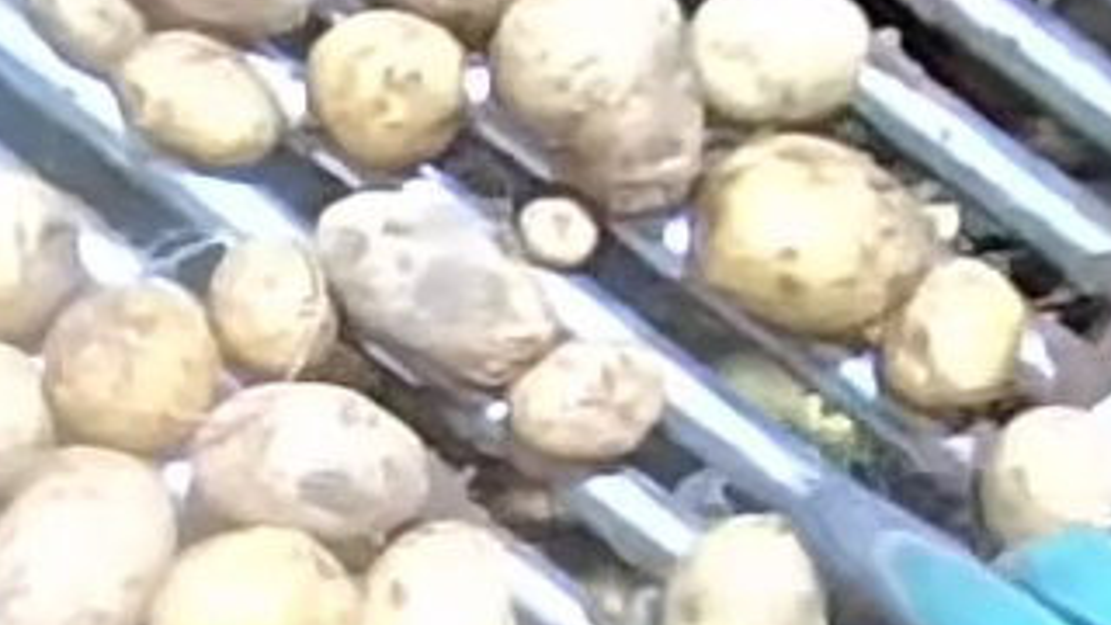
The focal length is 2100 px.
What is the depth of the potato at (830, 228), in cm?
50.0
